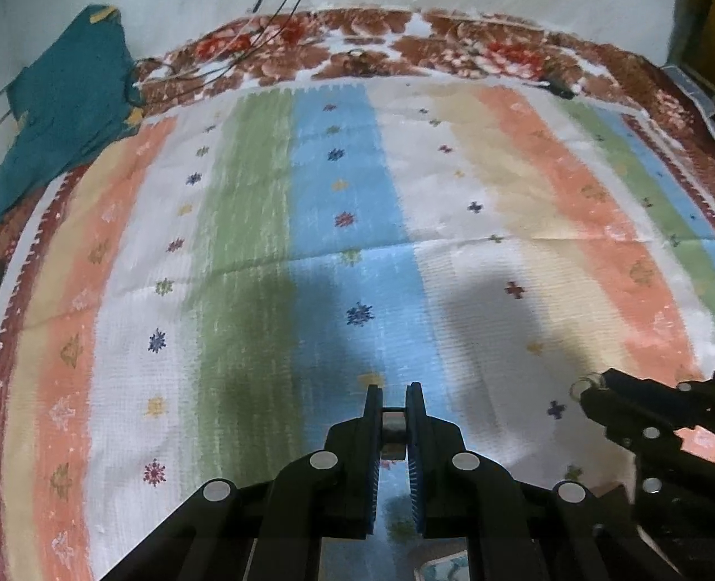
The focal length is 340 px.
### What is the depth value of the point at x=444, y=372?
25.7 cm

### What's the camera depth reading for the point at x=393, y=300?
29.2 cm

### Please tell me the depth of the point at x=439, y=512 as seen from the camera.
6.2 cm

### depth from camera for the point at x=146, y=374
25.6 cm

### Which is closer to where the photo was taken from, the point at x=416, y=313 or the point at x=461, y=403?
The point at x=461, y=403

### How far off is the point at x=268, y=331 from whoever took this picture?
28.1 cm

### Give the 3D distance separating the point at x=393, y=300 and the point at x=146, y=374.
23.1 cm

